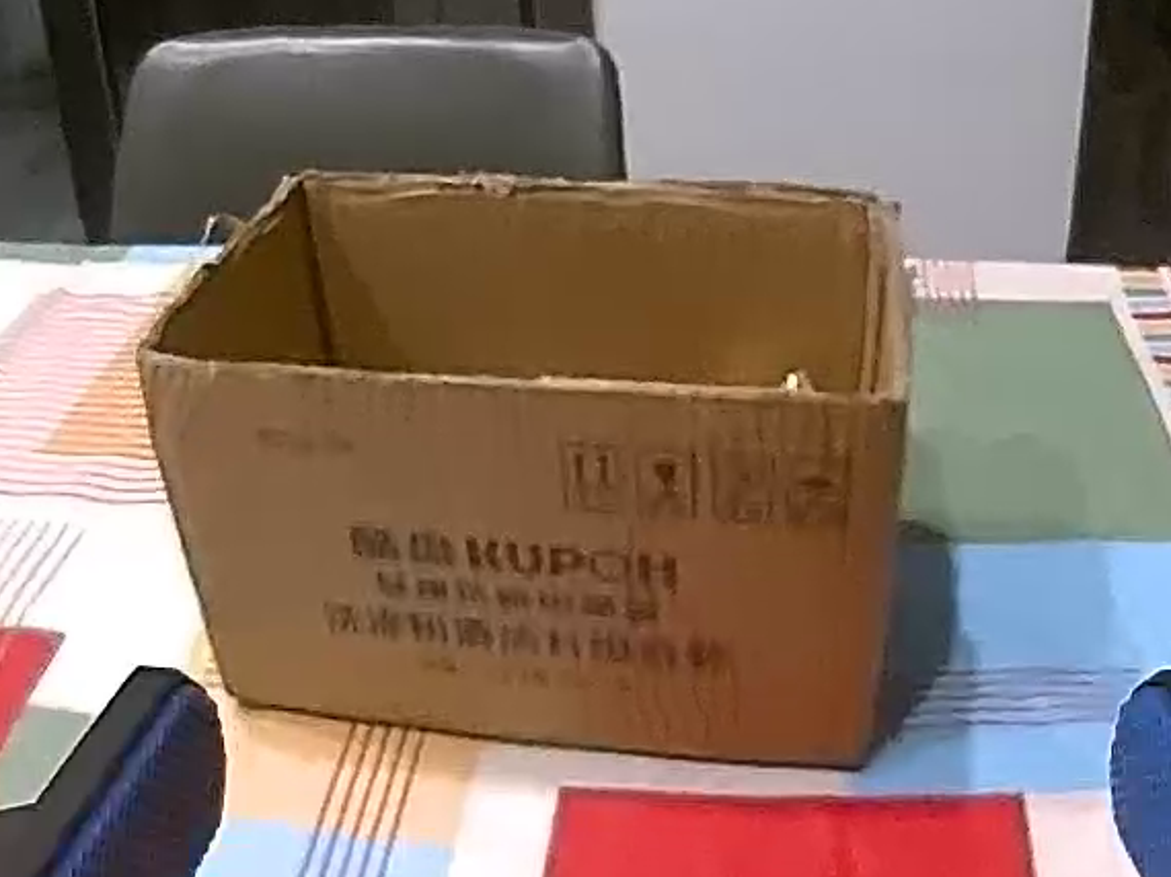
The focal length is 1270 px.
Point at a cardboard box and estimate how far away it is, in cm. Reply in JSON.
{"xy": [506, 459], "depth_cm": 35.5}
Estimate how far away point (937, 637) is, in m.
0.465
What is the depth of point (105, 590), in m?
0.492
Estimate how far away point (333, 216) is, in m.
0.488
